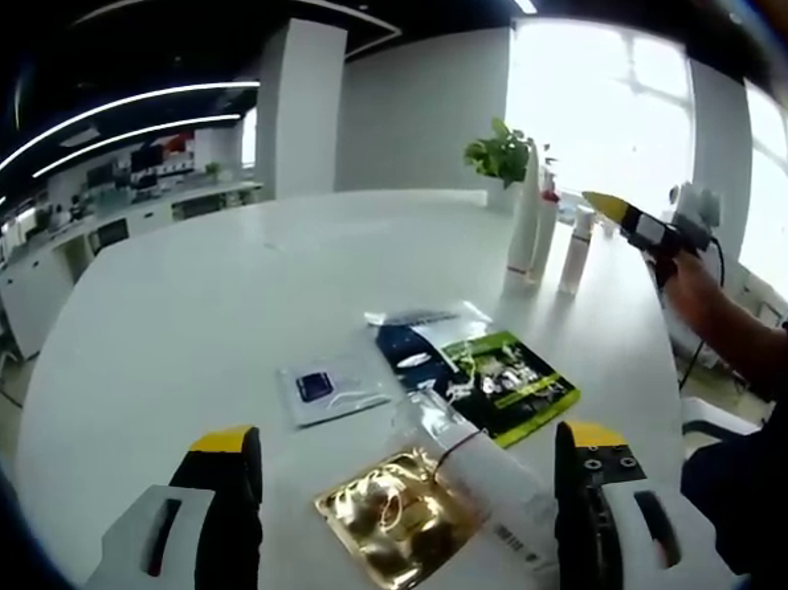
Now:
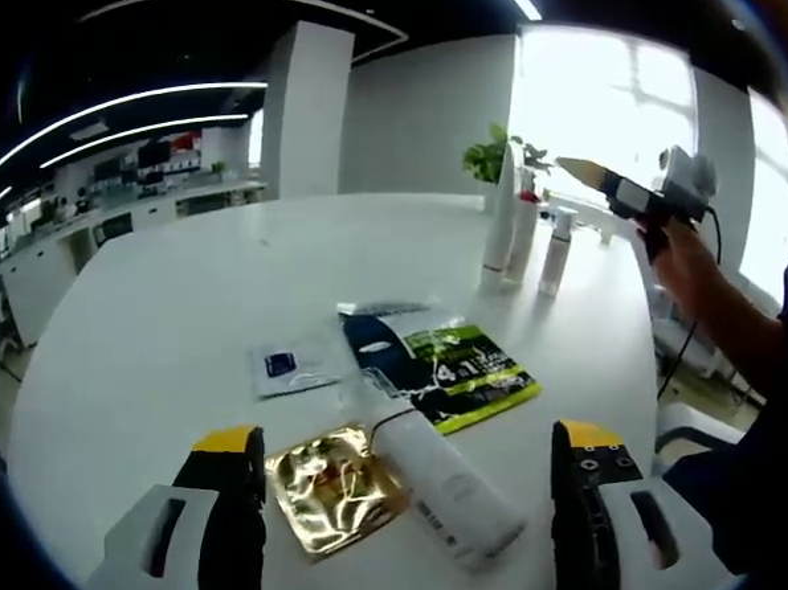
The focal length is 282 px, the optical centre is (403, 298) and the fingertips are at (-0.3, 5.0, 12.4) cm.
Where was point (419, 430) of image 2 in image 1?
[489, 453]
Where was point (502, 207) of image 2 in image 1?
[526, 209]
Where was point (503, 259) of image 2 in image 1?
[528, 261]
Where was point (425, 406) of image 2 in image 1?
[477, 422]
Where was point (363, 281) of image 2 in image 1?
[383, 287]
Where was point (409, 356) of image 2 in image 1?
[451, 369]
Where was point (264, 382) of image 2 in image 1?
[299, 409]
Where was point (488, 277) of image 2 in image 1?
[512, 279]
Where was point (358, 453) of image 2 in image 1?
[417, 480]
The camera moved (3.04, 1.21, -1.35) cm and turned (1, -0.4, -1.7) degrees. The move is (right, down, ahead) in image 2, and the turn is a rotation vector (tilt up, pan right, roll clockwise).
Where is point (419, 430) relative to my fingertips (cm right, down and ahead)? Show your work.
Match in image 1: (489, 453)
Lens distortion: too large to triangulate
Estimated depth ~ 12.3 cm
Right of the camera ~ 0.8 cm
Down from the camera ~ 6.3 cm
From the fingertips = (right, down, depth) - fingertips = (0.8, 6.3, 12.3) - (-0.3, 5.0, 12.4) = (1.1, 1.3, -0.1) cm
Between the fingers? maybe
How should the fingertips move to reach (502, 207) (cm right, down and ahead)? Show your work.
Match in image 1: (526, 209)
Lens distortion: too large to triangulate
Estimated depth ~ 29.8 cm
Right of the camera ~ 11.4 cm
Down from the camera ~ -10.5 cm
From the fingertips = (right, down, depth) - fingertips = (11.4, -10.5, 29.8) - (-0.3, 5.0, 12.4) = (11.7, -15.5, 17.4) cm
Between the fingers? no
